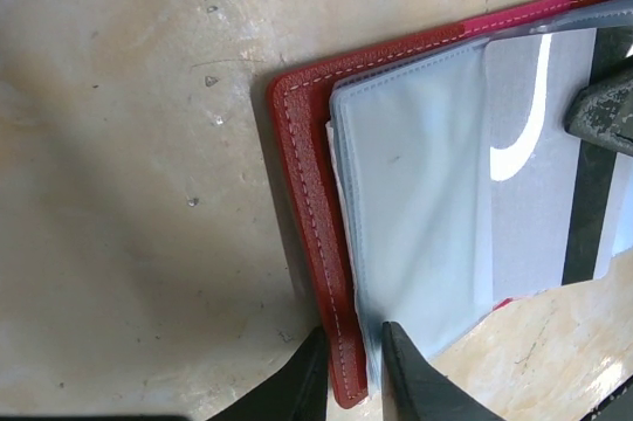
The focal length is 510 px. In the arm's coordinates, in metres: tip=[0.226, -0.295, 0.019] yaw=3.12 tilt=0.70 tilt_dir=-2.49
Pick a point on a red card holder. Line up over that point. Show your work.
Red card holder: pixel (298, 92)
Going straight down, the gripper lands at: (357, 334)
Offset right in the image ≈ -0.014 m
Offset up in the image ≈ 0.069 m
Image right, in the arm's axes = (cos(yaw), sin(yaw)) = (cos(3.12), sin(3.12)) = (-1.000, 0.022)
Image up, in the arm's axes = (-sin(yaw), cos(yaw)) = (-0.022, -1.000)
Move = offset right · image right + offset up · image up = -0.014 · (-1.000, 0.022) + 0.069 · (-0.022, -1.000) = (0.012, -0.069) m
Goal = tip + move = (0.226, -0.295) + (0.012, -0.069) = (0.238, -0.364) m
Distance to move = √(0.012² + (-0.069)²) = 0.070 m
Lined up already (within 0.02 m)? 0.070 ≥ 0.02, so no
